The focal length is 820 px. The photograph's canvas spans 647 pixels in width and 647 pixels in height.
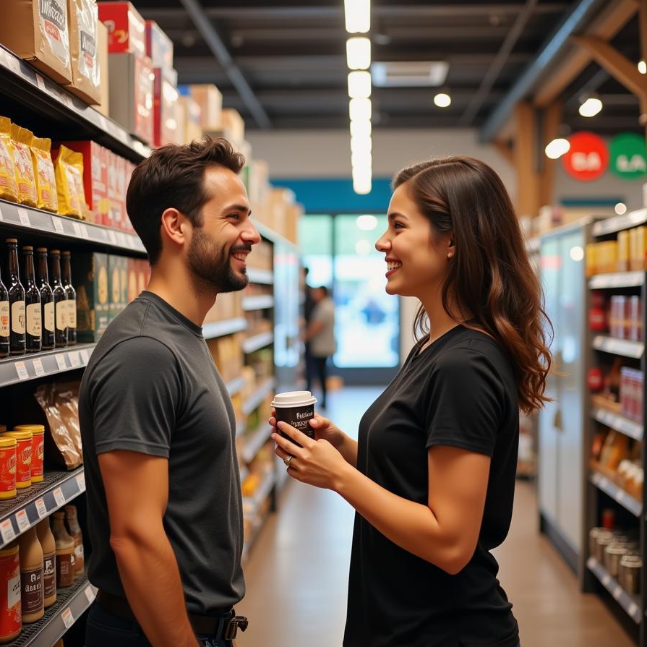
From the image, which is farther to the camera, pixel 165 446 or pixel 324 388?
pixel 324 388

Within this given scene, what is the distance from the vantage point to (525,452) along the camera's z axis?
8266mm

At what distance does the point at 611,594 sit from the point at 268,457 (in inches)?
133

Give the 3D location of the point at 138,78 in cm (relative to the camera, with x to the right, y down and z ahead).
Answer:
(-72, -96, 321)

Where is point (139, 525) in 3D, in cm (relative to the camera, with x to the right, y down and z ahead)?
(-35, 39, 158)

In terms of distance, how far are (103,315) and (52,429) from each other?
18.3 inches

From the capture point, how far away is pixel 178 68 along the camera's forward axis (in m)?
11.4

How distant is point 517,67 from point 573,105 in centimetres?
217

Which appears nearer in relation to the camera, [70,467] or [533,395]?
[533,395]

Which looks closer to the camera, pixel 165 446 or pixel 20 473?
pixel 165 446

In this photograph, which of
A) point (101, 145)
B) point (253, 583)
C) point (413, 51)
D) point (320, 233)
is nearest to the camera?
point (101, 145)

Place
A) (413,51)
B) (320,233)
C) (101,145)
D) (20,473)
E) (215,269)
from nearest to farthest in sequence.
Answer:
(215,269)
(20,473)
(101,145)
(413,51)
(320,233)

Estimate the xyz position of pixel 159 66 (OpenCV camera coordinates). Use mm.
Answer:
(-749, -1172, 3764)

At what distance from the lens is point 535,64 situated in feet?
33.1

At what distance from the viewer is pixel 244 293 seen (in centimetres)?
626

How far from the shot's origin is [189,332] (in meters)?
1.86

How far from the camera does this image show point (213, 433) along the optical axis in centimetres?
175

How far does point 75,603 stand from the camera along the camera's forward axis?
2.59 meters

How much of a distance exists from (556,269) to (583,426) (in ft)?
4.45

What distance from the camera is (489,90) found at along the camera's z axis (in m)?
12.7

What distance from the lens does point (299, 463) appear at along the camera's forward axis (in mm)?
1761

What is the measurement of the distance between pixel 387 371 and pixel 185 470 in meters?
14.9

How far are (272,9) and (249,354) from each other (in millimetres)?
3955
